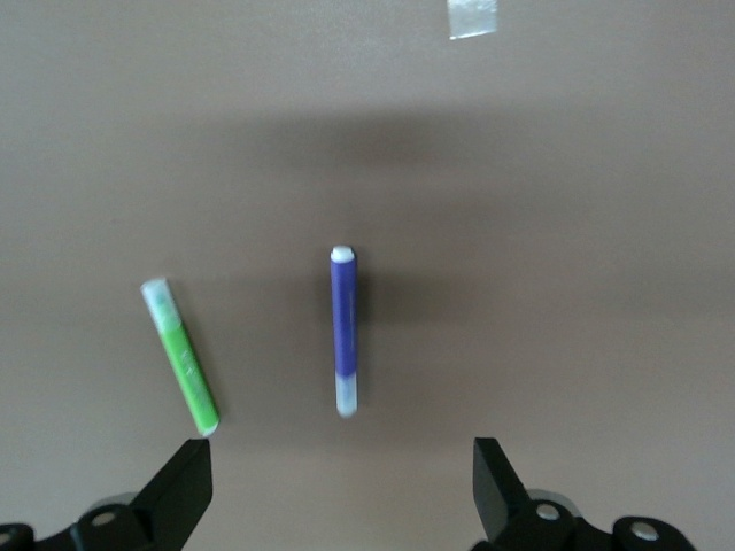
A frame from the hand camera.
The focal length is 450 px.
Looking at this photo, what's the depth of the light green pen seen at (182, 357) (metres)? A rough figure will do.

0.32 m

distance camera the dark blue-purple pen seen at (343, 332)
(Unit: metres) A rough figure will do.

0.31 m

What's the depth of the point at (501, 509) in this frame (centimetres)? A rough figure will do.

12 cm

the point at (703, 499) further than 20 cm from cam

yes

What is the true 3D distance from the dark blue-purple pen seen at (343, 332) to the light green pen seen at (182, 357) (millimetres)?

121 mm

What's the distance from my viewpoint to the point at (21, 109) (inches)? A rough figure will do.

10 in

